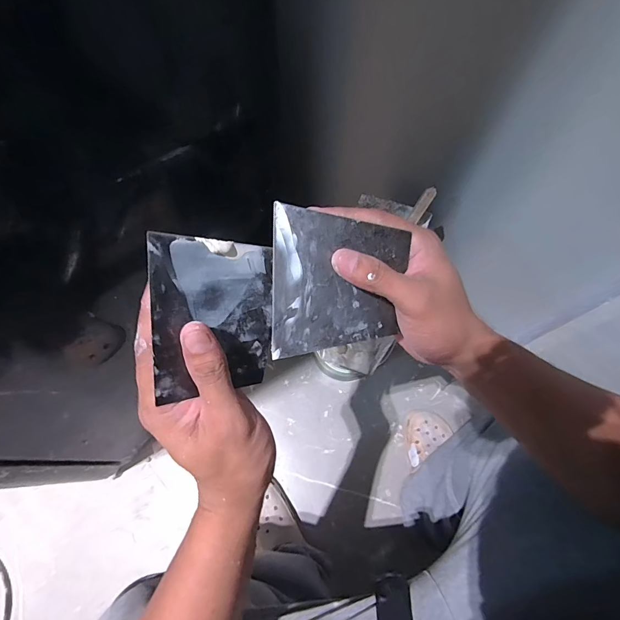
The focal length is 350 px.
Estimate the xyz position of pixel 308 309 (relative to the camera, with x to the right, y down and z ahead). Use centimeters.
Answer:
(-0.2, 0.0, 25.8)

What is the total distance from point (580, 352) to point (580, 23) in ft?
1.213

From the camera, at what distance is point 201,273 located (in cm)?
20.8

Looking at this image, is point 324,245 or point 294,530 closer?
point 324,245

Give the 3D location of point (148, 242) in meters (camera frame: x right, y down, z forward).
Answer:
(-0.083, -0.035, 0.183)

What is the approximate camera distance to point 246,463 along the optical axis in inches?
8.63

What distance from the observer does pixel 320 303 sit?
0.259 metres

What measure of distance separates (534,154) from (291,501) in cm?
75.8

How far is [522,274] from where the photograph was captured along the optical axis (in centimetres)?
55.0

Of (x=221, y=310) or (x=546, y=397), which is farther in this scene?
(x=546, y=397)

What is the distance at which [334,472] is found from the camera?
0.778m

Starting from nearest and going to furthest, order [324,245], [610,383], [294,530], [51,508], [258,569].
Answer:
[324,245] → [610,383] → [258,569] → [294,530] → [51,508]

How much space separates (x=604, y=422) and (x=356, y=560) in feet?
2.002

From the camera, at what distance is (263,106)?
55.4cm

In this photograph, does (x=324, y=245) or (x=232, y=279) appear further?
(x=324, y=245)

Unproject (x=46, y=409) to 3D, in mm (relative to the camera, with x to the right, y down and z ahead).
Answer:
(-318, 119, 430)

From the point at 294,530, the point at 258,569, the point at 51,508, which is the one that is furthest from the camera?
the point at 51,508

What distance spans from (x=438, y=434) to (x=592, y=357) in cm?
39.1

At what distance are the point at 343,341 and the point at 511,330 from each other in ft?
1.424

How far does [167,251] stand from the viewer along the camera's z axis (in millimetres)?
190

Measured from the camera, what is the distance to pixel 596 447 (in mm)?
275

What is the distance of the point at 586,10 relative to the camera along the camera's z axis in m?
0.350

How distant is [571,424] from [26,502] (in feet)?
3.156
